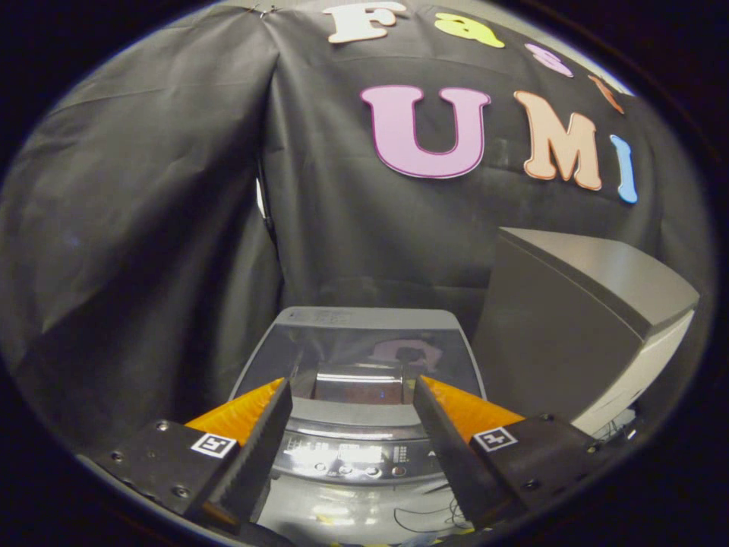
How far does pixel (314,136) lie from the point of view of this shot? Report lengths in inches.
14.7

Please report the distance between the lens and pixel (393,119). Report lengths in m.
0.344

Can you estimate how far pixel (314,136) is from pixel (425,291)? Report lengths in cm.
39.9

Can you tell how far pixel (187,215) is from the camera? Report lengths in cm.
29.2

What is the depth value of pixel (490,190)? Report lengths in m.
0.403

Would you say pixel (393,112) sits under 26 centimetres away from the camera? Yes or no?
No.

